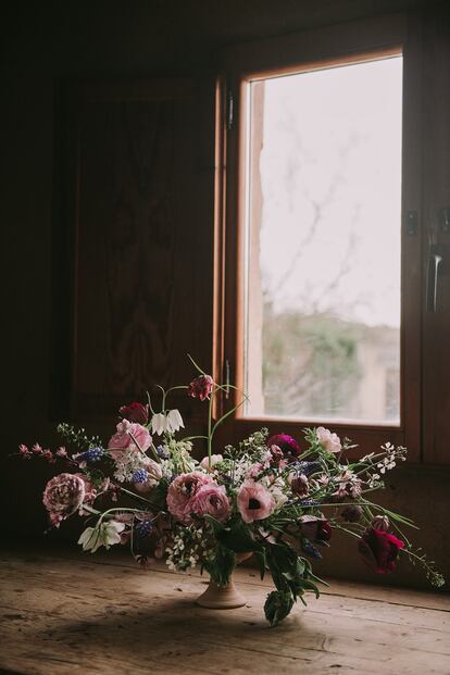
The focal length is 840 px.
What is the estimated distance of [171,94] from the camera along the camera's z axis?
112 inches

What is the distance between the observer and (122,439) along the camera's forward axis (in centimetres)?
202

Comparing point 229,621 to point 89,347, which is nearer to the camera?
point 229,621

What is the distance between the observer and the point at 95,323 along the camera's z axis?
2945 mm

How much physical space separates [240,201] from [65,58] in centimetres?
92

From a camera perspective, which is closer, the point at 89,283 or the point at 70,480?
the point at 70,480

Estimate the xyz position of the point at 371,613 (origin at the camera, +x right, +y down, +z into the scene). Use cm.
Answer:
(37, 69, 212)

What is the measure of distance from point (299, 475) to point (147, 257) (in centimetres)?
118

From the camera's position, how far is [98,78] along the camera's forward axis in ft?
9.71

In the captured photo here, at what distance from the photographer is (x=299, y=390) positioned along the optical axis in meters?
3.51

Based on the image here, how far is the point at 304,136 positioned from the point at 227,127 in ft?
1.13

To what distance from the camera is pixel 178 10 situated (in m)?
2.91

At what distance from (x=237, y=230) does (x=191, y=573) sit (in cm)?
109

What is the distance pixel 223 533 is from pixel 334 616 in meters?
0.40

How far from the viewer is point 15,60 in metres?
3.19

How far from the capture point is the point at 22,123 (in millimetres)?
3148

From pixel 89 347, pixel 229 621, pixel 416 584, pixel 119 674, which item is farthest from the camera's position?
pixel 89 347

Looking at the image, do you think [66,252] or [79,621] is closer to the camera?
[79,621]

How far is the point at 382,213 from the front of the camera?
288 cm

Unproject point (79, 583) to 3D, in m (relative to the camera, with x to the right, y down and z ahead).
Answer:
(-0.41, 0.69, 2.37)

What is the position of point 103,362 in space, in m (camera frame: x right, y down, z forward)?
(-0.42, 0.09, 2.92)

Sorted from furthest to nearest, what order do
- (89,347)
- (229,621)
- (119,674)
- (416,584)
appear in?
(89,347), (416,584), (229,621), (119,674)

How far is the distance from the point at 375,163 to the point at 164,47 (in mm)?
835
